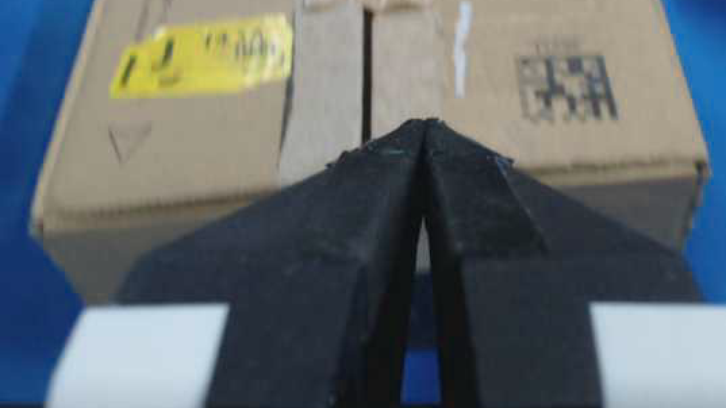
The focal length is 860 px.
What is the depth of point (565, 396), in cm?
6.2
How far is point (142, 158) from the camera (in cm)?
27.4
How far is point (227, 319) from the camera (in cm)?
6.9
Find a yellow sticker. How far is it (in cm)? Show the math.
Location: (214, 58)
Opposite edges: (118, 68), (291, 50)
Size in the image = sqrt((291 - 118)**2 + (68 - 50)**2) = 174 px
Actual size ~ 6.2 cm
Depth = focal length * actual size / size in the image = 860 * 6.2 / 174 = 30.6 cm
